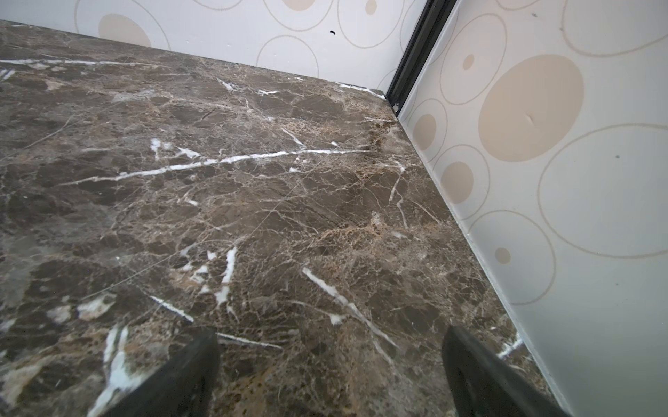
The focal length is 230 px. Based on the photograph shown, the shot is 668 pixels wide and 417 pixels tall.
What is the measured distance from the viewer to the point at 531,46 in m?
0.257

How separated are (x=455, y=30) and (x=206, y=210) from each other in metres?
0.414

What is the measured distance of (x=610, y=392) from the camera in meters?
0.201

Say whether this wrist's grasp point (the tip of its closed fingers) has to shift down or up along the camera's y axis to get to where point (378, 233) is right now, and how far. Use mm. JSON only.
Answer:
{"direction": "up", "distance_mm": 27}

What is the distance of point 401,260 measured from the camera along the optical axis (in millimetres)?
212

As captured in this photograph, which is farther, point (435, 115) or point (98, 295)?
point (435, 115)

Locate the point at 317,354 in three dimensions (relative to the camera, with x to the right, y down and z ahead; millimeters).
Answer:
(-10, 89, 151)

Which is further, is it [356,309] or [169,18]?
[169,18]

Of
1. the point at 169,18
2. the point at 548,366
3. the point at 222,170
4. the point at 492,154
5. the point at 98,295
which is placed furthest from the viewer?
the point at 169,18

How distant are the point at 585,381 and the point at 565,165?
0.619ft

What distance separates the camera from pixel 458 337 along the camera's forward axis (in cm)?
8.7

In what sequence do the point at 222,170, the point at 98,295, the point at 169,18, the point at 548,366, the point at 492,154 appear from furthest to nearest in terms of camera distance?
the point at 169,18, the point at 492,154, the point at 548,366, the point at 222,170, the point at 98,295

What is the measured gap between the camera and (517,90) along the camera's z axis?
0.884ft

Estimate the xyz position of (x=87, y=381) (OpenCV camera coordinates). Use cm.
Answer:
(-12.4, 8.2, 11.8)

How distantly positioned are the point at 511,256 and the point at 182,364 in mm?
327

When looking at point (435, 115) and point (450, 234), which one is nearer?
point (450, 234)

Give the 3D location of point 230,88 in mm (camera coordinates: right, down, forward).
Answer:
(-129, -139, 294)

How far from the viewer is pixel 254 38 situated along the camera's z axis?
35.5 cm

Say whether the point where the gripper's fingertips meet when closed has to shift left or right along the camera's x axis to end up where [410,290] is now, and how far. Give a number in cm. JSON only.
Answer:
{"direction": "right", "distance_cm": 6.4}

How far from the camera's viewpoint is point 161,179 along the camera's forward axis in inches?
7.65

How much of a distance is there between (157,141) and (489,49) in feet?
1.303

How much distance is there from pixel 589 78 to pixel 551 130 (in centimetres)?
4.6

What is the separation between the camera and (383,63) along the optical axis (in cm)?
41.9

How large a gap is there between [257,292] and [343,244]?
7.9 cm

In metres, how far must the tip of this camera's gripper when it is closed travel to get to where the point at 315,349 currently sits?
0.069

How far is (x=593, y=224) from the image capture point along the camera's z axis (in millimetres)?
211

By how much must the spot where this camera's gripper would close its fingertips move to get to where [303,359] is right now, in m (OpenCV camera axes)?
(-0.019, 0.039, 0.052)
